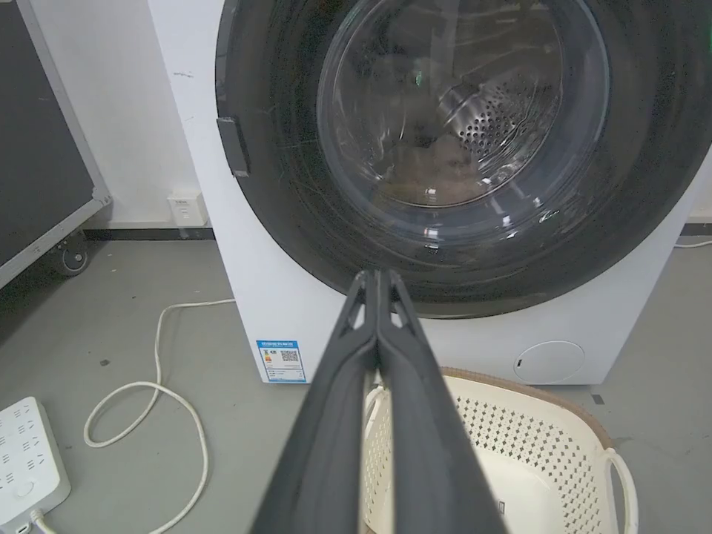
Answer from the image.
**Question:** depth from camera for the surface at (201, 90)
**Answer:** In camera coordinates, the surface at (201, 90) has a depth of 15.2 inches.

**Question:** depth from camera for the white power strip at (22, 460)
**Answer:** In camera coordinates, the white power strip at (22, 460) has a depth of 23.6 inches.

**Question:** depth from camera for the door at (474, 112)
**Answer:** In camera coordinates, the door at (474, 112) has a depth of 15.9 inches.

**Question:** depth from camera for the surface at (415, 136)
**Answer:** In camera coordinates, the surface at (415, 136) has a depth of 16.9 inches.

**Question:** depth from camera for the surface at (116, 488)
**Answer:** In camera coordinates, the surface at (116, 488) has a depth of 22.8 inches.

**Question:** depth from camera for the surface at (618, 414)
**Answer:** In camera coordinates, the surface at (618, 414) has a depth of 23.4 inches.

